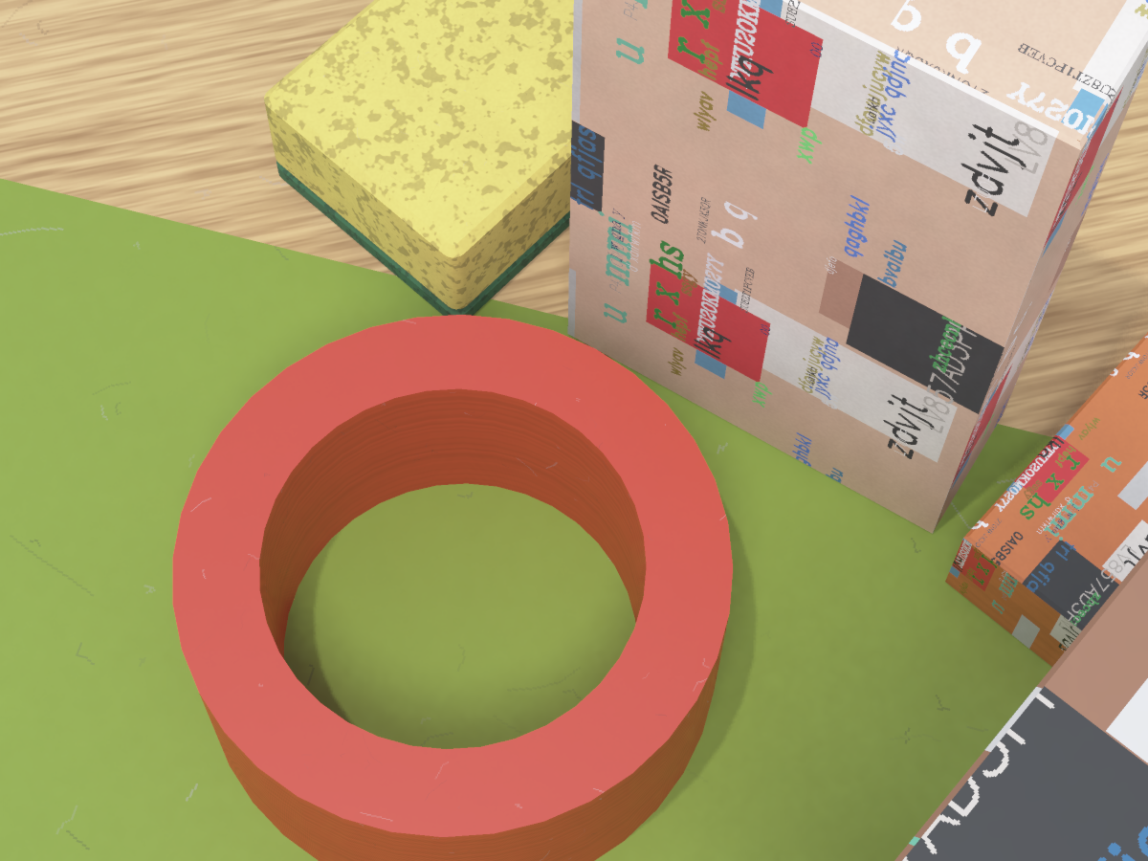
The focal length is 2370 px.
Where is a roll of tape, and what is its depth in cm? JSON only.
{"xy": [417, 436], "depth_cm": 49.9}
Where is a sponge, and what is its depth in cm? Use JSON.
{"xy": [437, 139], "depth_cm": 52.2}
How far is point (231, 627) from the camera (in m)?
0.458
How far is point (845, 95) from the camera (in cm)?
39.9
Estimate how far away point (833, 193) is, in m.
0.427
